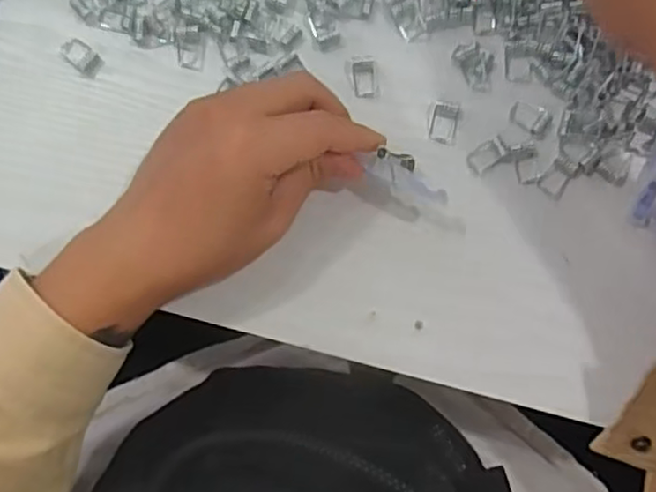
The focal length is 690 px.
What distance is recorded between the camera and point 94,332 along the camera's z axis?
0.34 metres

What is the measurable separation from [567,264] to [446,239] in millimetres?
68

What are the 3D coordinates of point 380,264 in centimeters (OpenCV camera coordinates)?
(2.9, 1.1, 38.8)

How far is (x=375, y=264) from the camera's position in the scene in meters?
0.39

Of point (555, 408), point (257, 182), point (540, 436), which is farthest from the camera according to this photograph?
point (540, 436)

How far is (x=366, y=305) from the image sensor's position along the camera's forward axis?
0.39m

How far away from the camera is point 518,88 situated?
0.40 meters

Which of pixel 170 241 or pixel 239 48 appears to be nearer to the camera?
pixel 170 241

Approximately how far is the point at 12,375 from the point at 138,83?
0.18 metres

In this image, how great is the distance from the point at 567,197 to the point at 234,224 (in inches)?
7.41

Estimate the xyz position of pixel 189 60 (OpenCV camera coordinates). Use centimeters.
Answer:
(-8.1, -10.9, 40.4)

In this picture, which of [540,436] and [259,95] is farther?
[540,436]

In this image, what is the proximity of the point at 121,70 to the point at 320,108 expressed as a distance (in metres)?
0.13

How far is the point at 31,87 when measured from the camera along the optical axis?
40.7 centimetres

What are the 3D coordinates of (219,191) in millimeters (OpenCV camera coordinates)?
(-51, -25, 323)

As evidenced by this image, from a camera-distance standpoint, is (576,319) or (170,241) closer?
(170,241)

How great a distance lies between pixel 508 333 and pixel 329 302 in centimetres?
10.1

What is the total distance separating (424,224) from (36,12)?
26.1 centimetres

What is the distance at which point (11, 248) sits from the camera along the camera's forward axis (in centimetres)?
39.5

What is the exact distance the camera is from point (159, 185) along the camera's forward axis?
13.25 inches

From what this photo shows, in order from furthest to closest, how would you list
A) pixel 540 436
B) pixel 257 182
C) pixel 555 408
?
1. pixel 540 436
2. pixel 555 408
3. pixel 257 182

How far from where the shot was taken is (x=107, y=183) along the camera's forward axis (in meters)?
0.40

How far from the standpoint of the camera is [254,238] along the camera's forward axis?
0.35 m
